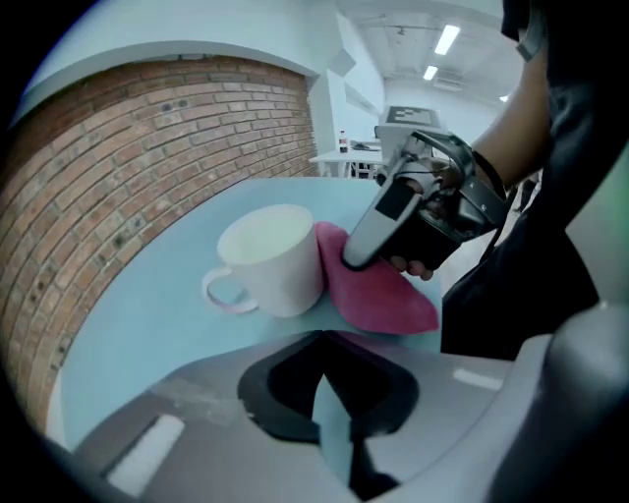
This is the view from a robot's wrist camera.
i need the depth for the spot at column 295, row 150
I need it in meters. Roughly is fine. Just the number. 0.95
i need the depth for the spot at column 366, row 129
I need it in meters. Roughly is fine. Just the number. 2.08
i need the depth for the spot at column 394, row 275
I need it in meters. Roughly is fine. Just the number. 0.12
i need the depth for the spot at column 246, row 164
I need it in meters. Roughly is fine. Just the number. 0.66
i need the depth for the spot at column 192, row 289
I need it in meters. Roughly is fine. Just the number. 0.20
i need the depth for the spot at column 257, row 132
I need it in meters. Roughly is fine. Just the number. 0.64
